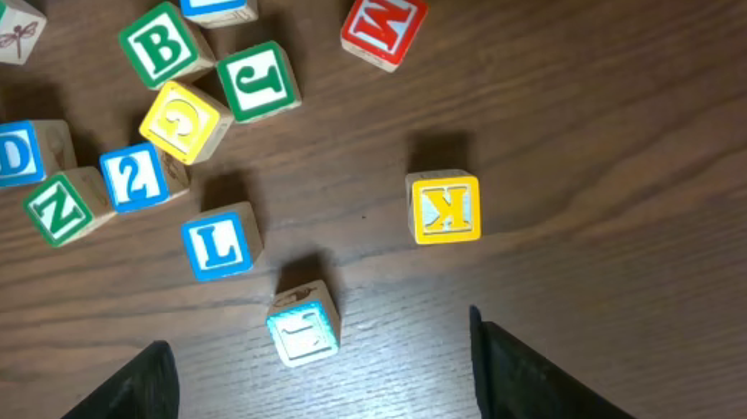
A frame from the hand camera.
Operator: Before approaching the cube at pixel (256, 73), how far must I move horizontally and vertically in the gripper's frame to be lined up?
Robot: Left by 2.6 centimetres, up by 3.6 centimetres
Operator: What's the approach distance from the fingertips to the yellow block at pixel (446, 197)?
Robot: 12.4 centimetres
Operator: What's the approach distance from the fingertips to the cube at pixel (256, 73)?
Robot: 14.6 centimetres
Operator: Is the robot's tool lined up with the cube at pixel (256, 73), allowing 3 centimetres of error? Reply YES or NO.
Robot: NO
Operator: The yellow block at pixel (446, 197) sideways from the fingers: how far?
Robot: Right by 6.1 centimetres
